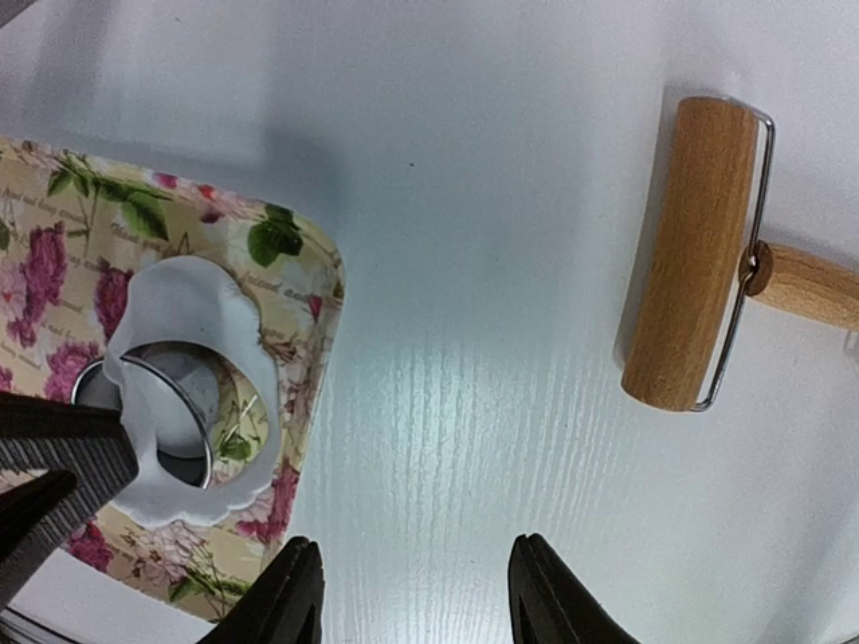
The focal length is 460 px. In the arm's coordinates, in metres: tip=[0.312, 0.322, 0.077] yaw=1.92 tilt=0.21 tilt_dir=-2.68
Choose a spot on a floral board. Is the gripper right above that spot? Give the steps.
Floral board: at (85, 220)
Spot straight below the gripper: (431, 407)
Offset right in the picture ≈ -0.139 m
Offset up in the picture ≈ 0.077 m
Picture right, in the arm's axes = (cos(yaw), sin(yaw)) = (cos(1.92), sin(1.92)) = (-0.342, 0.940)
Picture up, in the arm's axes = (-sin(yaw), cos(yaw)) = (-0.940, -0.342)
Move = offset right · picture right + offset up · picture up = -0.139 · (-0.342, 0.940) + 0.077 · (-0.940, -0.342) = (-0.025, -0.157) m
New position = tip + move = (0.312, 0.322) + (-0.025, -0.157) = (0.287, 0.165) m
Length of the move = √((-0.025)² + (-0.157)²) = 0.159 m
Lined up (within 0.02 m)? 0.159 ≥ 0.02, so no
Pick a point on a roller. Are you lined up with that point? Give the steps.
Roller: at (699, 254)
Spot straight below the gripper: (431, 407)
Offset right in the picture ≈ 0.086 m
Offset up in the picture ≈ 0.061 m
Picture right, in the arm's axes = (cos(yaw), sin(yaw)) = (cos(1.92), sin(1.92)) = (-0.342, 0.940)
Picture up, in the arm's axes = (-sin(yaw), cos(yaw)) = (-0.940, -0.342)
Move = offset right · picture right + offset up · picture up = 0.086 · (-0.342, 0.940) + 0.061 · (-0.940, -0.342) = (-0.087, 0.060) m
New position = tip + move = (0.312, 0.322) + (-0.087, 0.060) = (0.225, 0.382) m
Length of the move = √((-0.087)² + 0.060²) = 0.106 m
Lined up (within 0.02 m)? 0.106 ≥ 0.02, so no
